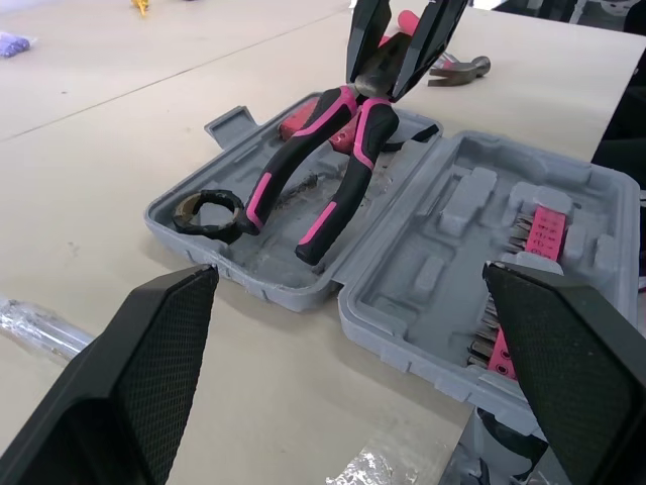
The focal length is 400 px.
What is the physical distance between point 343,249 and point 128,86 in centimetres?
30.2

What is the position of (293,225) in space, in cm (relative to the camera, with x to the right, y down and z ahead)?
(-1.6, -1.0, 22.8)

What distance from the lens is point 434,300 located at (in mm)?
184

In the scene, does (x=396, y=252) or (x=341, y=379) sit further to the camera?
(x=396, y=252)

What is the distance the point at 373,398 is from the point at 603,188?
0.676ft

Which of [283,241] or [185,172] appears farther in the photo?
[185,172]

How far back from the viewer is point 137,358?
6.2cm

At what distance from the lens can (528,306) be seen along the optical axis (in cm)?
8.2

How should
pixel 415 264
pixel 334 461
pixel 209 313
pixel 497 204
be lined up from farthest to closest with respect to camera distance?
pixel 497 204
pixel 415 264
pixel 334 461
pixel 209 313

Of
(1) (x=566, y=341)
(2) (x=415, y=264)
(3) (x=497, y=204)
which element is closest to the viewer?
(1) (x=566, y=341)

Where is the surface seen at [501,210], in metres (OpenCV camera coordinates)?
(0.107, -0.019, 0.233)

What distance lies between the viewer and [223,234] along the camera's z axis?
0.712ft

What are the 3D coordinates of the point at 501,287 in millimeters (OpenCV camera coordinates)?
(44, 11, 96)

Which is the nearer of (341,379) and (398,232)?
(341,379)

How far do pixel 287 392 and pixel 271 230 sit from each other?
0.095 m

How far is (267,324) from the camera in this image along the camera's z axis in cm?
18.2

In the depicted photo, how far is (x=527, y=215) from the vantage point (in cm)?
23.0

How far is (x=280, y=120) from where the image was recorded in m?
0.295

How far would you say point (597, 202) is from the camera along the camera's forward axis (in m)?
0.240

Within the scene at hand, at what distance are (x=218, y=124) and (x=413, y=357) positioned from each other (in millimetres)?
200

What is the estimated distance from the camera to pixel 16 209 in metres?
0.242

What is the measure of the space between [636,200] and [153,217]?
286 mm

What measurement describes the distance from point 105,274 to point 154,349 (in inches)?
6.30
